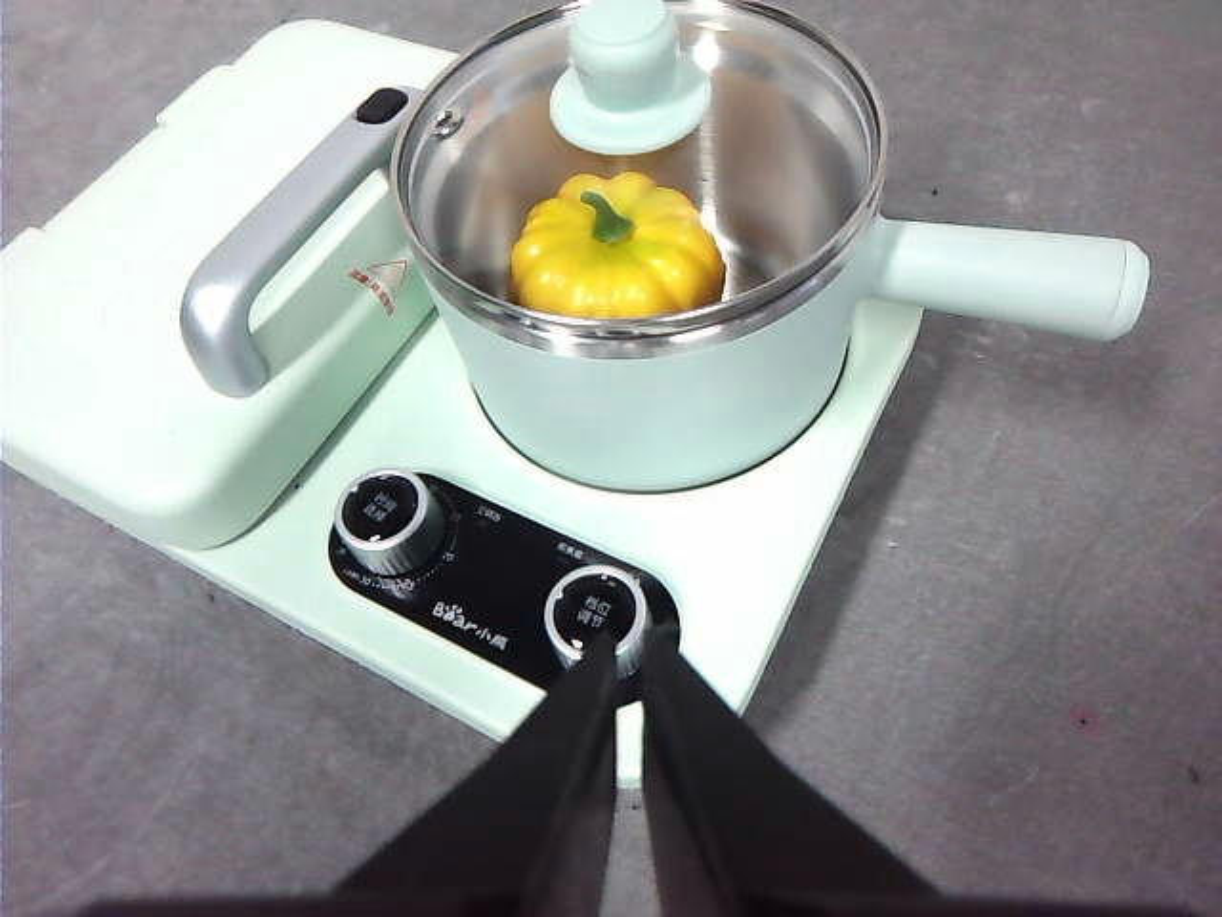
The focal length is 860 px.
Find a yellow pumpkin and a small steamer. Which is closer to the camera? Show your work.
Yellow pumpkin: pixel (617, 249), depth ≈ 30.8 cm
Small steamer: pixel (650, 390), depth ≈ 25.8 cm
Compare the depths: 25.8 < 30.8
Closer to the camera: small steamer
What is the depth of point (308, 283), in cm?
32.9
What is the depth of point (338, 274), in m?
0.334
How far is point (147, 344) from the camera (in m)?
0.328
